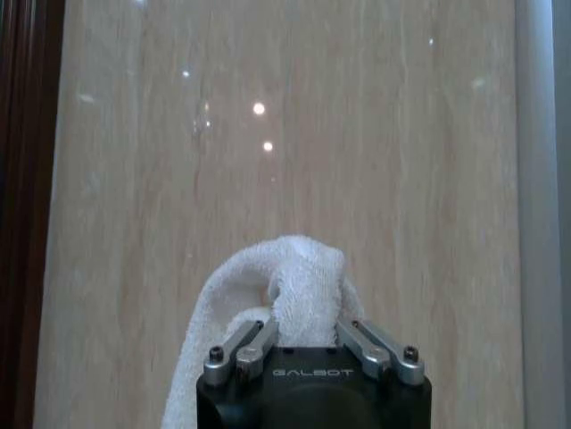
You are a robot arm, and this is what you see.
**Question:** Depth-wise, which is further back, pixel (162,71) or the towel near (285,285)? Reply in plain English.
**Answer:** Pixel (162,71) is the more distant one.

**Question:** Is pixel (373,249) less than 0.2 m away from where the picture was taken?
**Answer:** no

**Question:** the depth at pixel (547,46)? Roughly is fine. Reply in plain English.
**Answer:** I'd say 0.31 m.

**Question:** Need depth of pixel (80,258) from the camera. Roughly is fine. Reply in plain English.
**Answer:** It's 0.30 m away.

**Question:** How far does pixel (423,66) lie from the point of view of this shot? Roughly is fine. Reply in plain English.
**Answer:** The depth is 0.33 m.

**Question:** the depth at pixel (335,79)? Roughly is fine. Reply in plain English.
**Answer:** Around 0.33 m.

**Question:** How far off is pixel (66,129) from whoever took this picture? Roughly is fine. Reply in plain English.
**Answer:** Close to 0.31 m.

